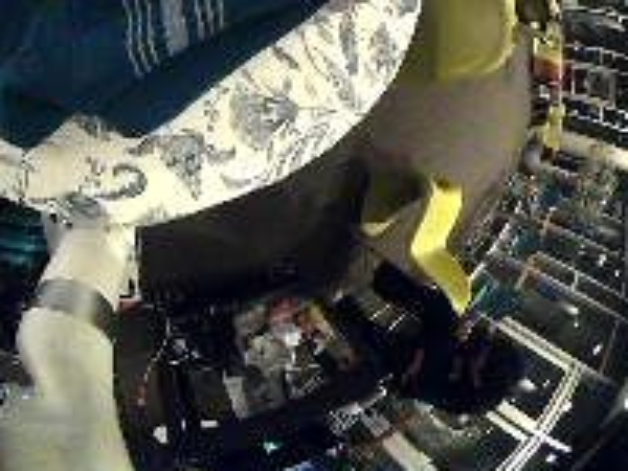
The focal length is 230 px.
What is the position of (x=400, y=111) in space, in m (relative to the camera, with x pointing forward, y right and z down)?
(1.419, 0.611, -0.793)

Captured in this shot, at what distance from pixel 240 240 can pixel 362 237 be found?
3.036ft

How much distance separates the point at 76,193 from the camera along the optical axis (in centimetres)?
18.0

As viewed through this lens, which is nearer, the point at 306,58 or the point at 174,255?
the point at 306,58

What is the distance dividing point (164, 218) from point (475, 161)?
9.942 feet

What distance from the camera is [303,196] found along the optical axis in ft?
4.389

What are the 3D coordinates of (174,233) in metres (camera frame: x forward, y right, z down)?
(1.040, -0.664, 0.024)

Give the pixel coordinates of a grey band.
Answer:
[73,299]

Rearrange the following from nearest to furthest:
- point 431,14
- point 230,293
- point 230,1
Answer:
1. point 230,1
2. point 431,14
3. point 230,293

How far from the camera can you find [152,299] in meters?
1.123

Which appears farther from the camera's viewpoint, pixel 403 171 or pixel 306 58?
pixel 403 171

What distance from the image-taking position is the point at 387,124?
1410 mm

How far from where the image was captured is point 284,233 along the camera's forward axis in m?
1.398

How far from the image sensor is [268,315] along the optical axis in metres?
1.239

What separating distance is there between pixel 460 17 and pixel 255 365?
169.9 cm

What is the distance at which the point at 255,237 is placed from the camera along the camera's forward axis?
1304mm

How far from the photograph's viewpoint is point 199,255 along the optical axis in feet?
3.844

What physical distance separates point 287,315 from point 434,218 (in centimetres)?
96.2
